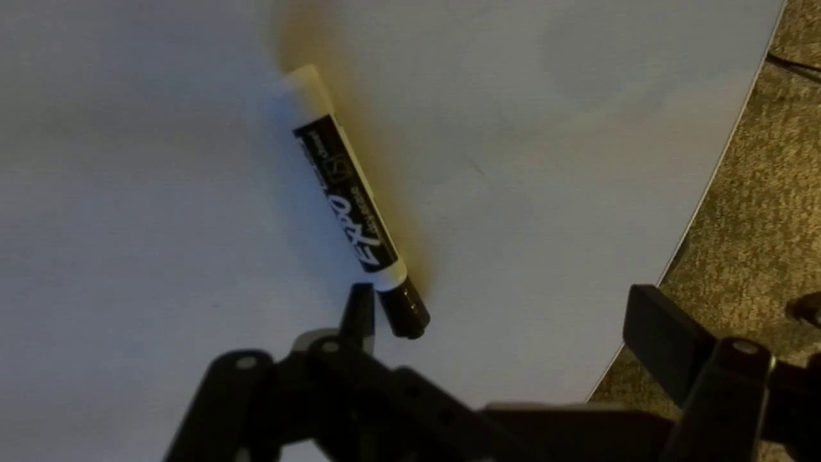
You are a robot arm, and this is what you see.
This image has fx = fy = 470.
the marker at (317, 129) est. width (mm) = 16
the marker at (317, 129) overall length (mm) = 119
